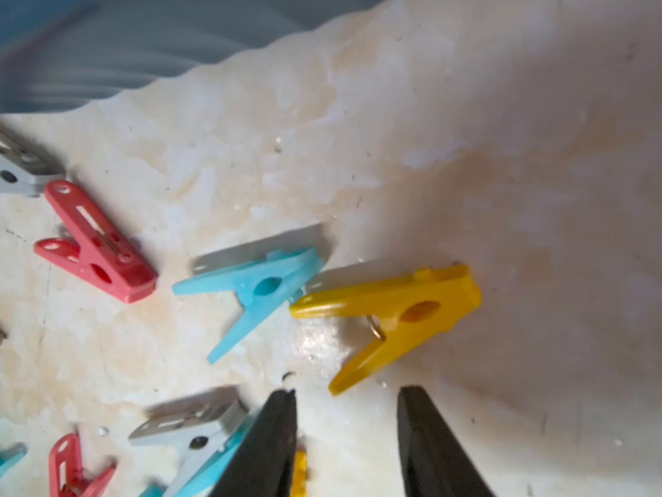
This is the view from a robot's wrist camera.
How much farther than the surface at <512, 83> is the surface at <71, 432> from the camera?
0.105 metres

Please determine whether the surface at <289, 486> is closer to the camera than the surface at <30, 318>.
Yep

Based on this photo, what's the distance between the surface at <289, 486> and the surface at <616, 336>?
0.094 metres

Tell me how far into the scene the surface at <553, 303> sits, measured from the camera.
0.092 metres

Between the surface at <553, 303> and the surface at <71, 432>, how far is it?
0.228 metres

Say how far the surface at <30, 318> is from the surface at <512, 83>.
0.229 metres

